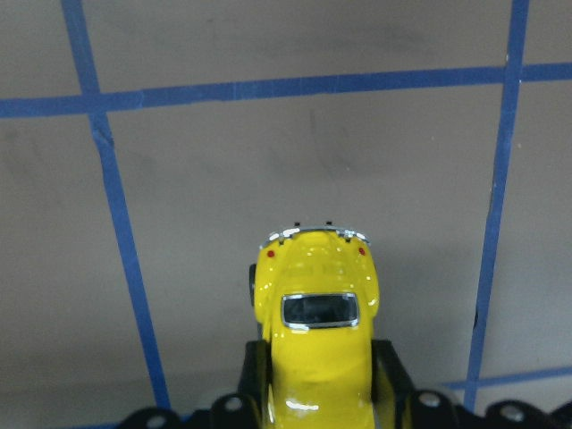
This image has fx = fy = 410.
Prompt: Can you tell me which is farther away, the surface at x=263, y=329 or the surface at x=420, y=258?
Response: The surface at x=420, y=258

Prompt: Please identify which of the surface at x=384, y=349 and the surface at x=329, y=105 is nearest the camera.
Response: The surface at x=384, y=349

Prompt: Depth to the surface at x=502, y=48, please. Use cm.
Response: Around 23.8 cm

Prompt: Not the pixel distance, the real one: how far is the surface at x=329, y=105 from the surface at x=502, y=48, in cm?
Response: Around 10.5 cm

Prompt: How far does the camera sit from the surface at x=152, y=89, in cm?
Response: Around 22.8 cm

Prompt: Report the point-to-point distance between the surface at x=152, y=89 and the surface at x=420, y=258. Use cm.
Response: Around 20.1 cm

